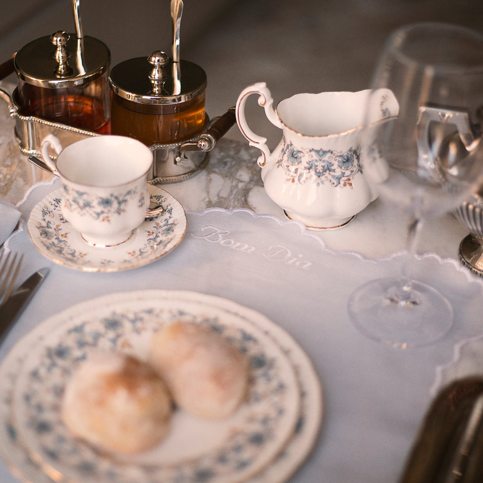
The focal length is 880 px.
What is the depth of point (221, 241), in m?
0.617
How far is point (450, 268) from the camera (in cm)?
59.6
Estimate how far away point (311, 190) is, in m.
0.617
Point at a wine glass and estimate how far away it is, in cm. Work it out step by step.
Position in the image: (422, 162)
Opposite edges: (393, 344), (444, 24)
Size in the image = sqrt((444 - 393)**2 + (344 - 24)**2) = 324 px
Actual size ~ 18.8 cm
Depth = focal length * actual size / size in the image = 880 * 18.8 / 324 = 51.1 cm
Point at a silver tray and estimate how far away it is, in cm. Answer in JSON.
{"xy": [163, 154], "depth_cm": 67.9}
